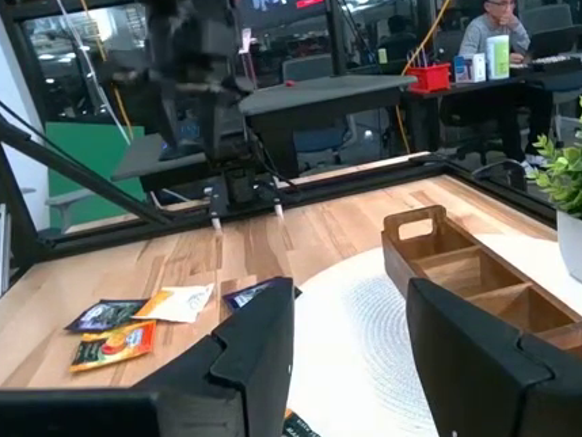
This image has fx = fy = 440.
1. How far off is point (219, 373) from whoever took this picture?
Roughly 6.2 centimetres from the viewpoint.
2. Point (170, 99) is how far from point (190, 173)?
~54.1 centimetres
3. i need the depth for point (483, 418)
It's 6.8 centimetres away.
